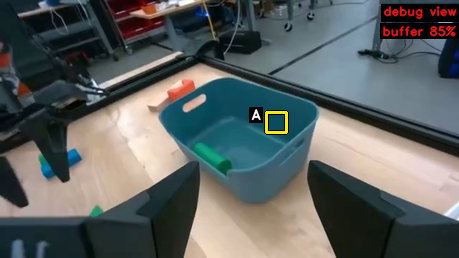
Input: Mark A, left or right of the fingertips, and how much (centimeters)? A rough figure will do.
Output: Right 6cm.
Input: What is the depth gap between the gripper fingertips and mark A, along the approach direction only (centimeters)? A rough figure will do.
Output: 23cm.
